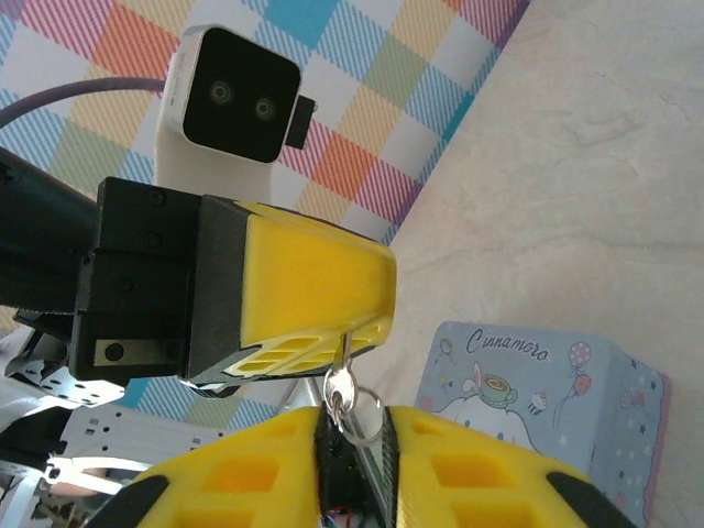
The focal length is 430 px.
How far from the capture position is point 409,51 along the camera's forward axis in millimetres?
700

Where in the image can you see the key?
(343, 385)

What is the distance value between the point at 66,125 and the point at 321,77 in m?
0.375

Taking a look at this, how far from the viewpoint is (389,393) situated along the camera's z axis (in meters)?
0.569

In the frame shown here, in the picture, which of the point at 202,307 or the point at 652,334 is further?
the point at 652,334

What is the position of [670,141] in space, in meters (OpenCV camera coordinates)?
(0.279, -0.107, 0.369)

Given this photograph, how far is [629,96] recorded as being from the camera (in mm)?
425

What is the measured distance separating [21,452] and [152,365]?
370 millimetres

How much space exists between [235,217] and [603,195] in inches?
15.83

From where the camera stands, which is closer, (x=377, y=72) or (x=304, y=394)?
(x=377, y=72)

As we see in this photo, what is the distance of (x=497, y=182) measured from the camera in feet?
1.814

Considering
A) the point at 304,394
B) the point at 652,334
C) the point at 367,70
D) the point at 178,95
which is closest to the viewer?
the point at 178,95

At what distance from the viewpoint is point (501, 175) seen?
21.71 inches

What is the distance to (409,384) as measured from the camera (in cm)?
54.3

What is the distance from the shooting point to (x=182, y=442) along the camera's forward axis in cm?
46.4

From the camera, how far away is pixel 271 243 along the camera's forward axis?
0.355ft

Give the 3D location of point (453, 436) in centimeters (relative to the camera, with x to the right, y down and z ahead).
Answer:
(1.9, 3.0, 7.5)

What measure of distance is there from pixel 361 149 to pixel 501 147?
0.243 meters
